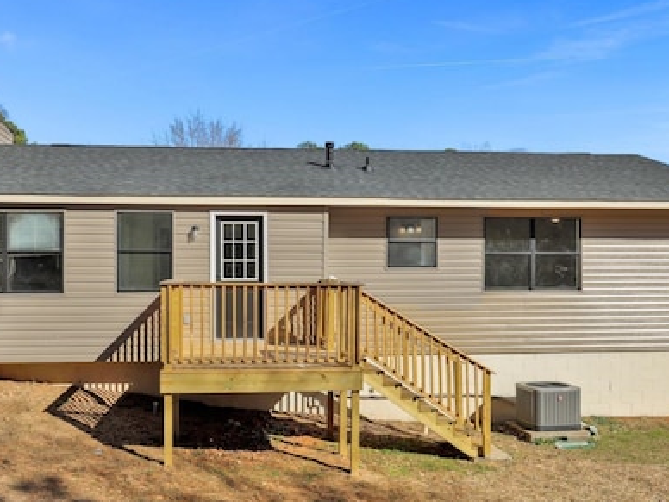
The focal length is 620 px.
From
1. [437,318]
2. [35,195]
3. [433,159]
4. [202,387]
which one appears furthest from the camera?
[433,159]

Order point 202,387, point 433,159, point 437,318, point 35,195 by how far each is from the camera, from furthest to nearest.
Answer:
point 433,159 > point 437,318 > point 35,195 > point 202,387

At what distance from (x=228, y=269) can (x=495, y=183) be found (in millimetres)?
5112

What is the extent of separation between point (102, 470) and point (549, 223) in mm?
8449

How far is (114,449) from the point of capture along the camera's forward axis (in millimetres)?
8021

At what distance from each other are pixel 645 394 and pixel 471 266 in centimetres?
417

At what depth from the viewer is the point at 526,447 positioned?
9739mm

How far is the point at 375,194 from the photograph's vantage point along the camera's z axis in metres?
10.4

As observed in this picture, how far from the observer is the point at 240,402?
10.6 meters

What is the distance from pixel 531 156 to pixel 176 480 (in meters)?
10.3

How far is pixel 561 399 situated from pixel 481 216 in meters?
3.37

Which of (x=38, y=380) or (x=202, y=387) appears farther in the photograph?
(x=38, y=380)

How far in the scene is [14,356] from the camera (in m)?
9.30

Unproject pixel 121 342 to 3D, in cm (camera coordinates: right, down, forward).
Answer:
(-338, 145, 957)

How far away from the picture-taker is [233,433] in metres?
9.34

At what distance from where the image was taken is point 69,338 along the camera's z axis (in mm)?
9456

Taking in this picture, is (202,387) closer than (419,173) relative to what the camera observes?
Yes

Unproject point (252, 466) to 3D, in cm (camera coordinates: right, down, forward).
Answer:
(-107, 282, 789)

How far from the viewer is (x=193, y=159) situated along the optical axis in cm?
1184

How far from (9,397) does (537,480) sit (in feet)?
25.8

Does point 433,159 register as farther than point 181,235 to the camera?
Yes

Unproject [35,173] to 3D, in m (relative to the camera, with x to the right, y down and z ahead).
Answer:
(-4.94, -1.27, 10.06)

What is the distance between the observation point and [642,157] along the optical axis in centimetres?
1416
